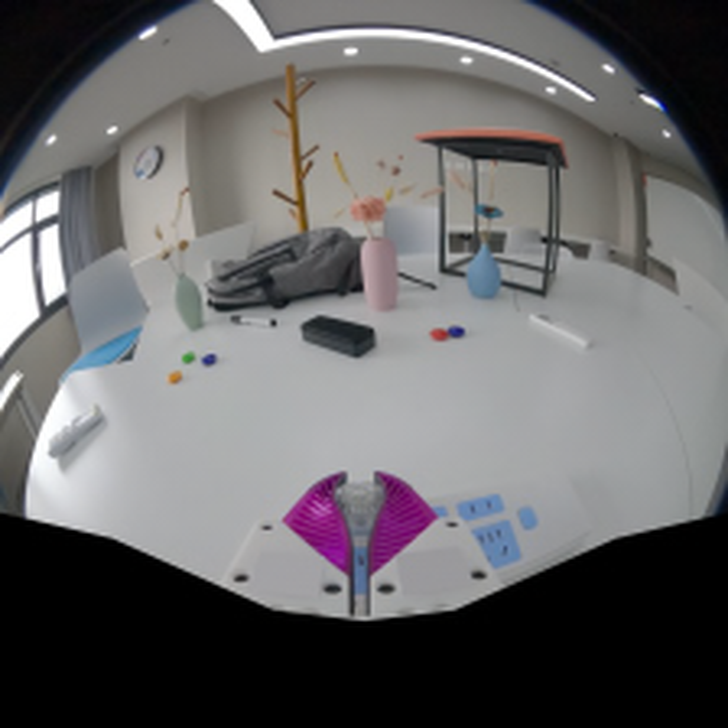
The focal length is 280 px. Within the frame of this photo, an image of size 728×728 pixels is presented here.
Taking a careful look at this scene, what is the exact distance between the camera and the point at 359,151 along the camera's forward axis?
2098 millimetres

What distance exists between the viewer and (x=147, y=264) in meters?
1.307

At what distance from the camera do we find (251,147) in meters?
1.957

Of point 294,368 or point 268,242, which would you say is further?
point 268,242

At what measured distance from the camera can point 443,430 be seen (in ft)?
0.964

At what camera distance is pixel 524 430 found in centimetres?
27.5

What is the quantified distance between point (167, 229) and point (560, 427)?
9.686 feet

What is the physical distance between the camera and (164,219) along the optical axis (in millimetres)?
1865

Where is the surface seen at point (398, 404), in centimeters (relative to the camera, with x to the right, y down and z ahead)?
(4.1, 5.0, 34.0)

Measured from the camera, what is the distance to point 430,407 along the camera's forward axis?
0.330 metres

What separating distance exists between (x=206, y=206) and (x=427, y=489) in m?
3.042

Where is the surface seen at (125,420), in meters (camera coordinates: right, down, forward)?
(-0.391, 0.095, 0.328)

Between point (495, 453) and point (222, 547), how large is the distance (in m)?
0.274

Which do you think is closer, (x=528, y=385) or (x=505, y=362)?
(x=528, y=385)

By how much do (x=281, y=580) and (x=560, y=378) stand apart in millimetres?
425

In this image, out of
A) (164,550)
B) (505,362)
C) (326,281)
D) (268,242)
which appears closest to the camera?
(164,550)

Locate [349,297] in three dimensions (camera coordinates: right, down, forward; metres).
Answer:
(-0.039, -0.169, 0.718)

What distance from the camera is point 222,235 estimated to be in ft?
4.493

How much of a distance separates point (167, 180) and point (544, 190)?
3813mm

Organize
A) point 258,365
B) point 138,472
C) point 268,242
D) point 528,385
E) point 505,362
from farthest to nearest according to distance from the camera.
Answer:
1. point 268,242
2. point 258,365
3. point 505,362
4. point 528,385
5. point 138,472

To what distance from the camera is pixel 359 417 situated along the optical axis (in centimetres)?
32.5

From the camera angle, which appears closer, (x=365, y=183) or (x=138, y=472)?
(x=138, y=472)

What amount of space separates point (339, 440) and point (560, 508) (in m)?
0.228
